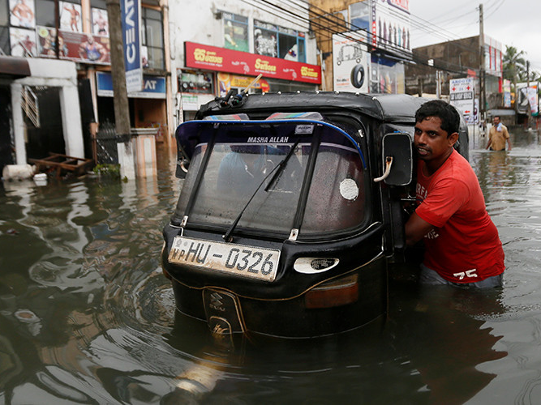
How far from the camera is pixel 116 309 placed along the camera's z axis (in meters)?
4.33

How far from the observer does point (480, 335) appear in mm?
3572

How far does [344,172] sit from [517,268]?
3.11 m

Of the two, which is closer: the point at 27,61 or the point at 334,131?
the point at 334,131

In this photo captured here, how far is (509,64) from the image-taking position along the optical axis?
6442 centimetres

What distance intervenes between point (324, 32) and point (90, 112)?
20.4 m

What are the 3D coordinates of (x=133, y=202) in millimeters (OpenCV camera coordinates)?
(-2624, -8, 9758)

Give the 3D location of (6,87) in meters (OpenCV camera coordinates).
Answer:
(-7.39, -3.23, 14.49)

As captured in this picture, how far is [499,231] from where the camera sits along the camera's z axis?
7.01m

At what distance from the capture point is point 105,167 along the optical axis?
13.9m

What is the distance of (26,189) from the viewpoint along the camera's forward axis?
11.8 m

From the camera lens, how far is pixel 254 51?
90.4ft

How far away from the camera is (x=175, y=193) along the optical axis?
35.9 ft

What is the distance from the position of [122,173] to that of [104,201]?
3277mm

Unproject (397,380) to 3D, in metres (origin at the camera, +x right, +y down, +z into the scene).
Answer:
(0.77, 1.08, 2.98)

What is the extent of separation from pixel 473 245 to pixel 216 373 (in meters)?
2.23

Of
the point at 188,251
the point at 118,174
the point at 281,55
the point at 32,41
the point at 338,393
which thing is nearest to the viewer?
the point at 338,393

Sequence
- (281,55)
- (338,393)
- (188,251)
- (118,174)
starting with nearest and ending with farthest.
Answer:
1. (338,393)
2. (188,251)
3. (118,174)
4. (281,55)

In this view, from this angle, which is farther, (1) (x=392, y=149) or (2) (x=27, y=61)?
(2) (x=27, y=61)

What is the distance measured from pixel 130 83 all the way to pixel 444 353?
12.5m

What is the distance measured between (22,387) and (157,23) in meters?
21.7

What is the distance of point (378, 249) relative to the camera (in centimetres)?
339

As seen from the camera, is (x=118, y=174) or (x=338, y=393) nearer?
(x=338, y=393)
